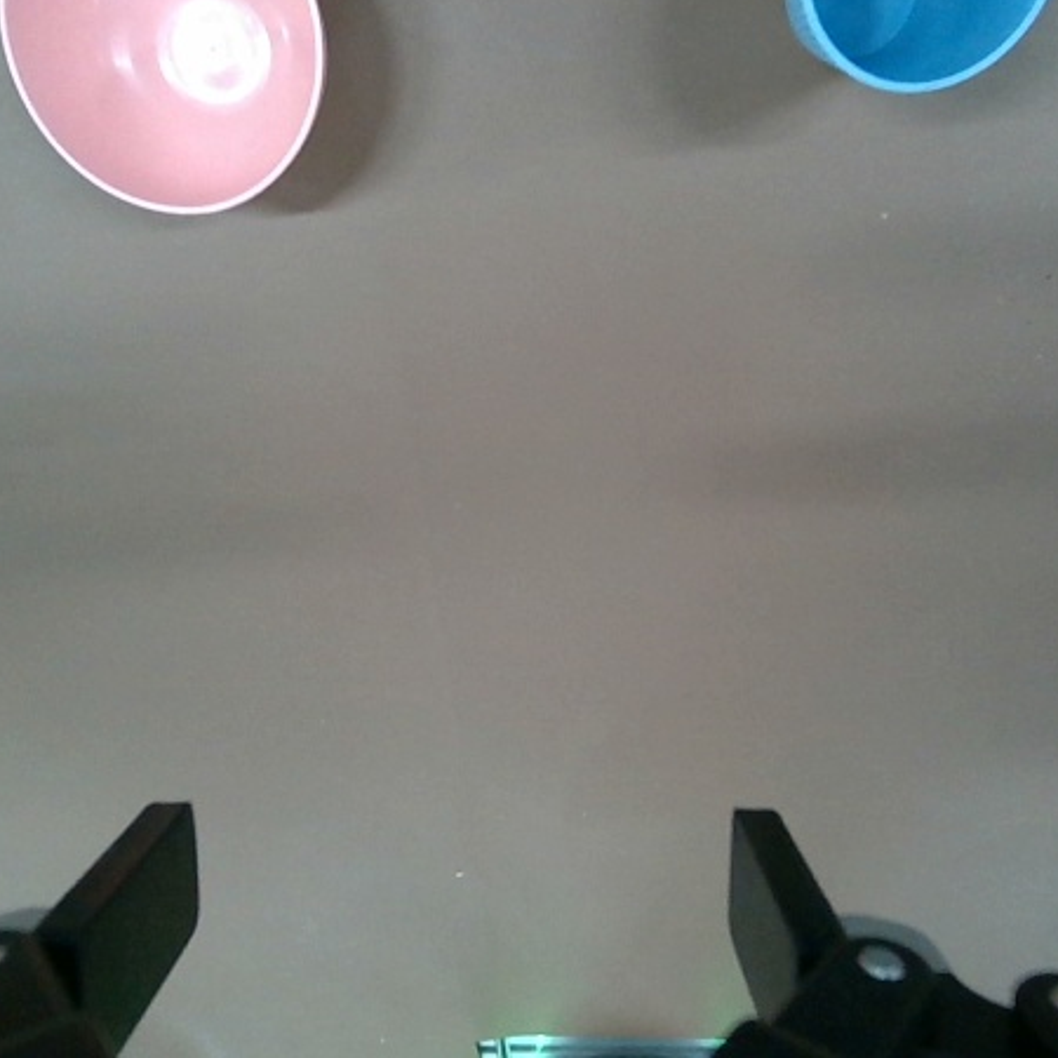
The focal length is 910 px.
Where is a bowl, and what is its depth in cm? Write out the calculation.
Location: (163, 48)
Opposite edges: (10, 71), (323, 71)
Span in pixels = 323 - 10 = 313 px
True span ≈ 13.2 cm
Depth = focal length · true span / span in pixels = 910 · 13.2 / 313 = 38.4 cm
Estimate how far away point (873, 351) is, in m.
0.449
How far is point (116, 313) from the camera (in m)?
0.474
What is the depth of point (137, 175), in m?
0.404
